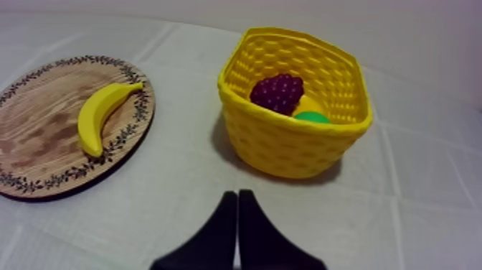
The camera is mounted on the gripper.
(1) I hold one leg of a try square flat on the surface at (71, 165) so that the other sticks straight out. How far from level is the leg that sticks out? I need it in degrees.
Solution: 81 degrees.
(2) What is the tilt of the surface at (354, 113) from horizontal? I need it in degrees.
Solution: 80 degrees.
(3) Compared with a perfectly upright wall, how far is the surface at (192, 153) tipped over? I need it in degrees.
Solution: 90 degrees.
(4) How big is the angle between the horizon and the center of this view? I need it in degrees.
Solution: 45 degrees.
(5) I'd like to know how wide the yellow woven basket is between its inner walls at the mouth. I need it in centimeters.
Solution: 22 centimeters.
